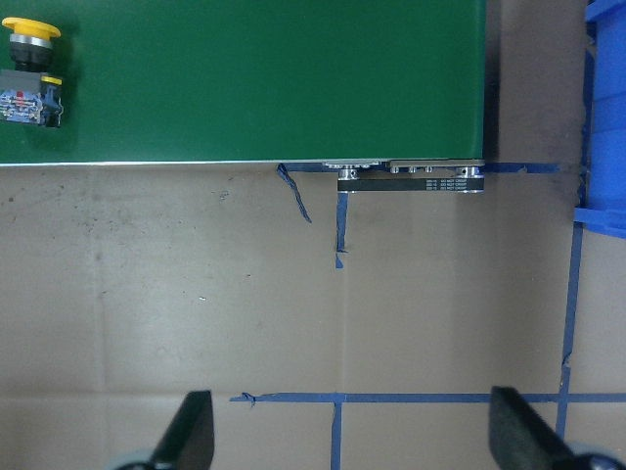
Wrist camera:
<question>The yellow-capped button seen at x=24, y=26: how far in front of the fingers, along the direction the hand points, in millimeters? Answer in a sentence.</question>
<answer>The gripper's remaining advance to be level with the yellow-capped button seen at x=24, y=26 is 210 millimeters.</answer>
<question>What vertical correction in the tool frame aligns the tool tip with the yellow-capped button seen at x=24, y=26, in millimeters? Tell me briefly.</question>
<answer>Move the gripper 202 millimeters up.</answer>
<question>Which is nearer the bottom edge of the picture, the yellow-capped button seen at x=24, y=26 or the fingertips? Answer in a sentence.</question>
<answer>The fingertips are closer to the bottom edge than the yellow-capped button seen at x=24, y=26.</answer>
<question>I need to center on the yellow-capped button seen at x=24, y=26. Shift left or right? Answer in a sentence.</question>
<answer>With the gripper as reference, the yellow-capped button seen at x=24, y=26 sits to the left.</answer>
